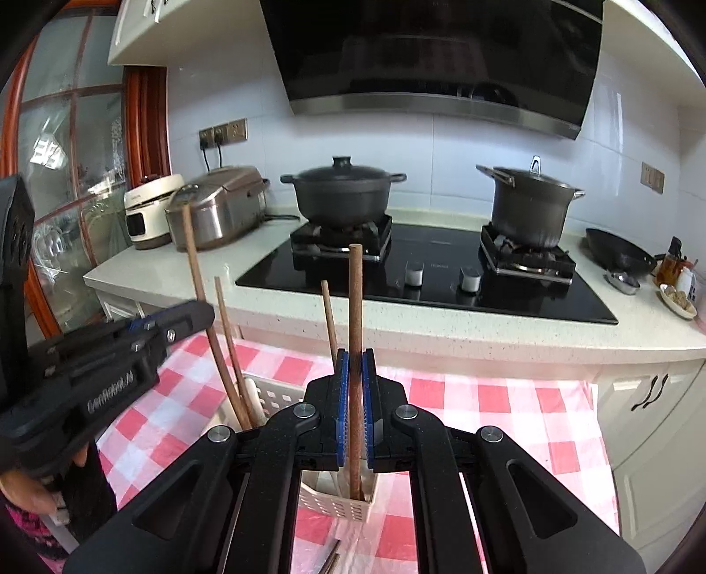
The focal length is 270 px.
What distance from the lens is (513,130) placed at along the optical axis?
25.64 inches

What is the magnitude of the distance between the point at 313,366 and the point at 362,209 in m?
0.339

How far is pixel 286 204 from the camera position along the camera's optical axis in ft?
3.198

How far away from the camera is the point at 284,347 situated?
48.7cm

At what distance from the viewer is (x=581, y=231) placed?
730 millimetres

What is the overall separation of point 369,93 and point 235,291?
2.074 ft

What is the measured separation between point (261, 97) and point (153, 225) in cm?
60.2

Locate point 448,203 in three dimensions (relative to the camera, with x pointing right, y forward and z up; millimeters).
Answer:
(313, 839, 294)

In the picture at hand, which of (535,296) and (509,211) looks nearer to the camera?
(535,296)

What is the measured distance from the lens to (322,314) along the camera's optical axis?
0.427 meters

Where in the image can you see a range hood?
[442,53]

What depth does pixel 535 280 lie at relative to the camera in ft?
1.659

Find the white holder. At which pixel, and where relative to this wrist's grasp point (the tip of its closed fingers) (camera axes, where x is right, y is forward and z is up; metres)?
(339, 502), offset (-0.013, 0.050, -0.141)

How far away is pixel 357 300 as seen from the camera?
0.116 meters

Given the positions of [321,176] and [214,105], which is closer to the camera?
[321,176]

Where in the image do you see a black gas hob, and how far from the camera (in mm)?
[432,281], 502 mm

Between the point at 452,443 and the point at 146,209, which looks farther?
the point at 146,209

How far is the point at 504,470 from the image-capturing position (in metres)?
0.051

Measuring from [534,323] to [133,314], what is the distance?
3.285 feet

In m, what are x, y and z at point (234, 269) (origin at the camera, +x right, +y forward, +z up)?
(-0.279, 0.588, 0.053)

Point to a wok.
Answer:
[618, 253]
